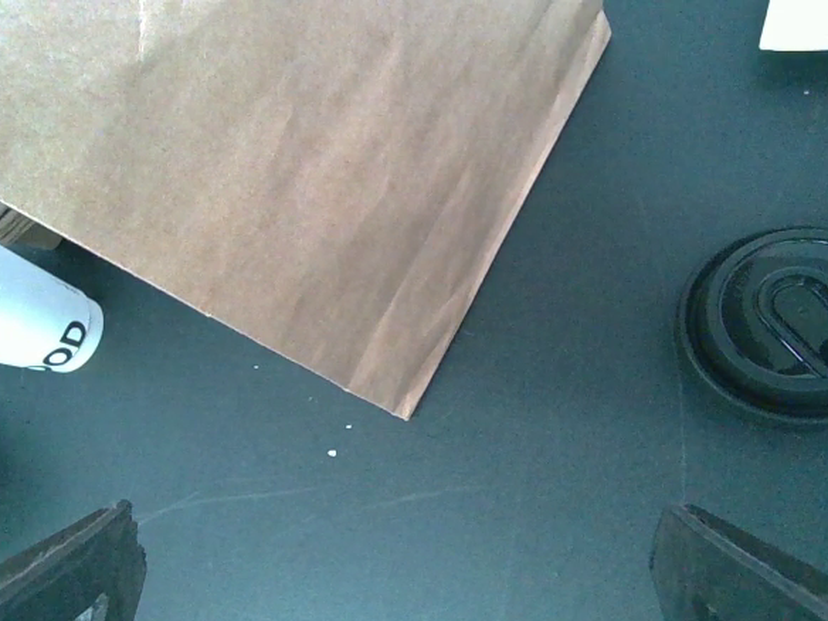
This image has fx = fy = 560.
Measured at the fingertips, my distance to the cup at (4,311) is thirty-five centimetres.
